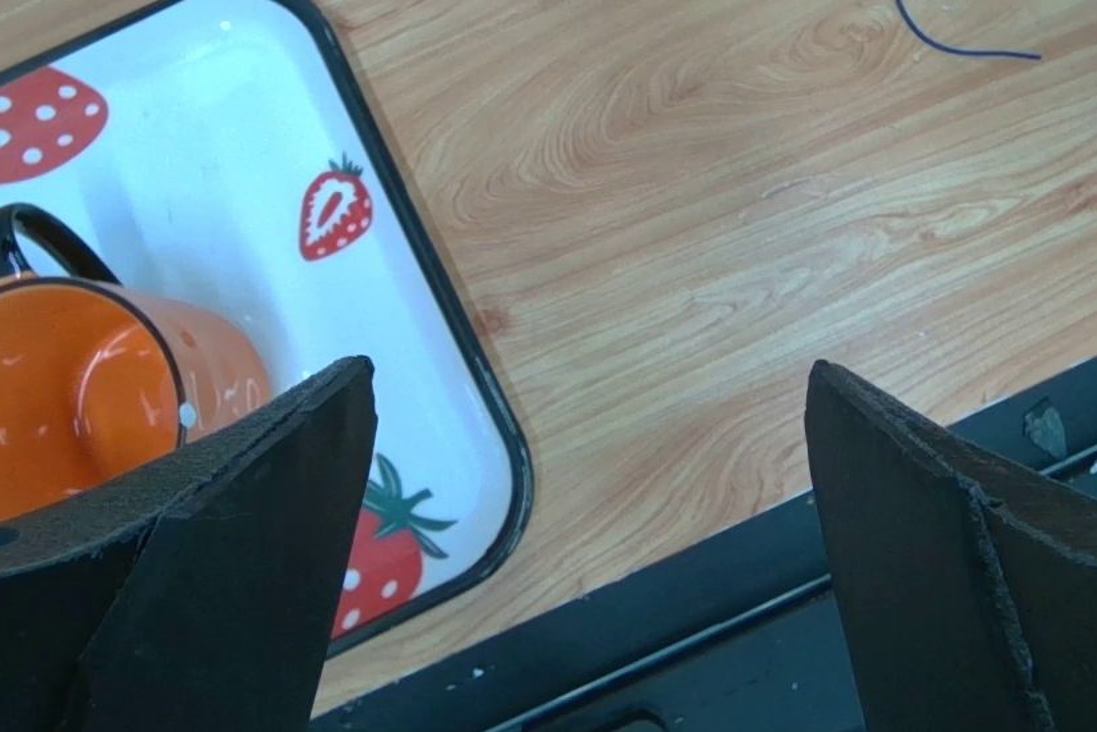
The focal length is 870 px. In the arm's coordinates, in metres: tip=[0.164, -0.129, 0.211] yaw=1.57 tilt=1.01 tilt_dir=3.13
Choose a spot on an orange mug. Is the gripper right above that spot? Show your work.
Orange mug: pixel (51, 407)
Going straight down, the gripper lands at: (589, 387)
Offset right in the picture ≈ -0.203 m
Offset up in the picture ≈ -0.009 m
Picture right, in the arm's axes = (cos(yaw), sin(yaw)) = (cos(1.57), sin(1.57)) = (0.001, 1.000)
Picture up, in the arm's axes = (-sin(yaw), cos(yaw)) = (-1.000, 0.001)
Move = offset right × picture right + offset up × picture up = -0.203 × (0.001, 1.000) + (-0.009) × (-1.000, 0.001) = (0.009, -0.203) m
New position = tip + move = (0.164, -0.129) + (0.009, -0.203) = (0.173, -0.332) m
Length of the move = √(0.009² + (-0.203)²) = 0.203 m
Lined up (within 0.02 m)? 0.203 ≥ 0.02, so no
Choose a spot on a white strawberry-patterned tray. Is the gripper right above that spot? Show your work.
White strawberry-patterned tray: pixel (191, 167)
Going straight down, the gripper lands at: (589, 387)
Offset right in the picture ≈ -0.166 m
Offset up in the picture ≈ 0.089 m
Picture right, in the arm's axes = (cos(yaw), sin(yaw)) = (cos(1.57), sin(1.57)) = (0.001, 1.000)
Picture up, in the arm's axes = (-sin(yaw), cos(yaw)) = (-1.000, 0.001)
Move = offset right × picture right + offset up × picture up = -0.166 × (0.001, 1.000) + 0.089 × (-1.000, 0.001) = (-0.089, -0.166) m
New position = tip + move = (0.164, -0.129) + (-0.089, -0.166) = (0.075, -0.295) m
Length of the move = √((-0.089)² + (-0.166)²) = 0.188 m
Lined up (within 0.02 m)? 0.188 ≥ 0.02, so no
